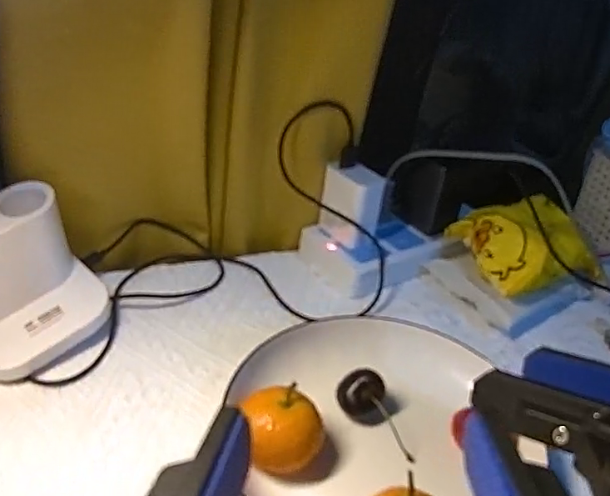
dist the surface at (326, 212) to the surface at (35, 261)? About 0.224 meters, straight-line.
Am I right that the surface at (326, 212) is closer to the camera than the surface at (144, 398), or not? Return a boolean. False
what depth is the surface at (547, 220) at About 0.424 meters.
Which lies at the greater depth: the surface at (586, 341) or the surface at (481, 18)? That would be the surface at (481, 18).
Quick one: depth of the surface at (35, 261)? I'd estimate 0.295 meters.
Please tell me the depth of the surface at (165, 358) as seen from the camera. 0.307 meters, roughly.
